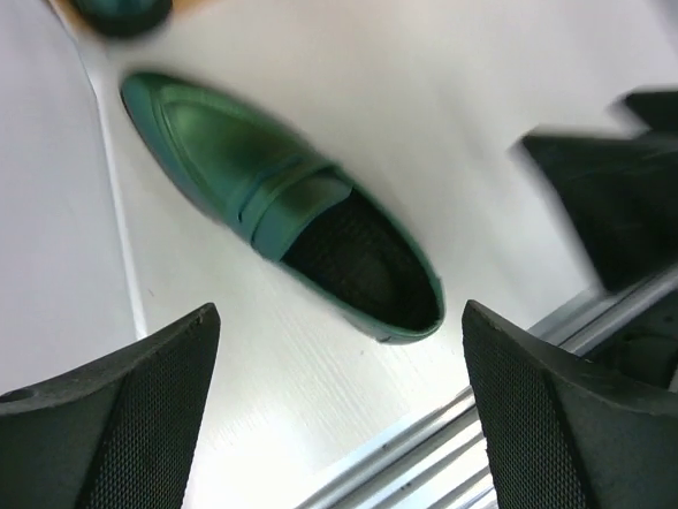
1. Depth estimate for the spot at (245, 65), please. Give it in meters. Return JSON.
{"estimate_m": 0.394}
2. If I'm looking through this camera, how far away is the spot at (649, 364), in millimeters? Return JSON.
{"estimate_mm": 369}
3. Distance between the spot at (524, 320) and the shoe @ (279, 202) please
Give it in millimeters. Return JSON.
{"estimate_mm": 261}
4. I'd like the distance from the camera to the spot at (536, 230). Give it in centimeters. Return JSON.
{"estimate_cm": 42.7}
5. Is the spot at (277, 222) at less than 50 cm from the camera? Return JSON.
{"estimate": true}
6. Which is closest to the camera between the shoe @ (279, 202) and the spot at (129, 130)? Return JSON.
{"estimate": "shoe @ (279, 202)"}
